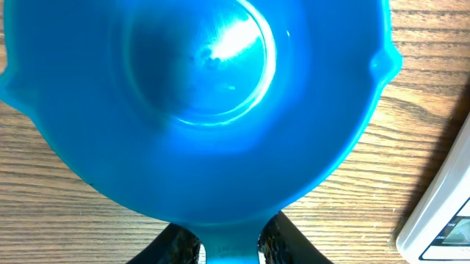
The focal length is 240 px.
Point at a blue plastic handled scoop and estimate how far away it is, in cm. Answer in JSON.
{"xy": [198, 101], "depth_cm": 10.2}
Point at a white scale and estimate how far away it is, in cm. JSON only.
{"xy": [433, 240], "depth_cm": 13.7}
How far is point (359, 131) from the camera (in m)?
0.068
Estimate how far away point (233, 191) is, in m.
0.082
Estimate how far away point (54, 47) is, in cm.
6.8
